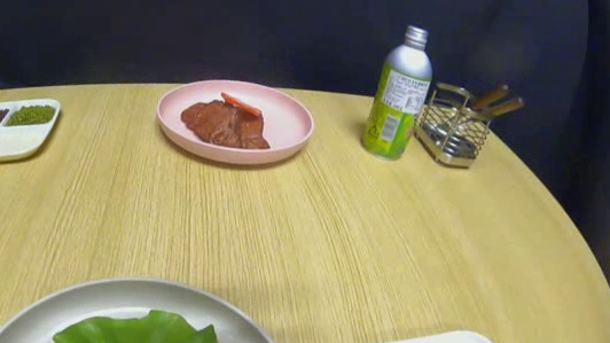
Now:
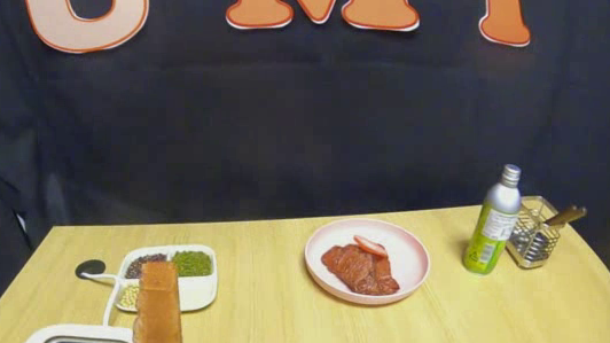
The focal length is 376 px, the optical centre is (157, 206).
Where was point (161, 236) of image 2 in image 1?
[15, 97]
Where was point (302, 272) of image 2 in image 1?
[153, 126]
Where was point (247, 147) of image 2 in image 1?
[121, 15]
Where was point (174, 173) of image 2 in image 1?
[47, 46]
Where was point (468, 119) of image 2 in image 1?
[380, 5]
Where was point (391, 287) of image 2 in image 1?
[259, 146]
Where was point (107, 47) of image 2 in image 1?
out of view
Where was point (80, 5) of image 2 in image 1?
out of view
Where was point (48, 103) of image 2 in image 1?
out of view
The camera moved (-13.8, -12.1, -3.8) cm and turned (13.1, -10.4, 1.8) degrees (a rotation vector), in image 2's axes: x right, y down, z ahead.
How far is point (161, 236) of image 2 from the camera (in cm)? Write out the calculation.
Match in image 1: (15, 97)
Lens distortion: too large to triangulate
Estimated depth ≈ 69.6 cm
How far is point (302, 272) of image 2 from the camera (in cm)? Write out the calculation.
Match in image 1: (153, 126)
Lens distortion: too large to triangulate
Estimated depth ≈ 54.3 cm
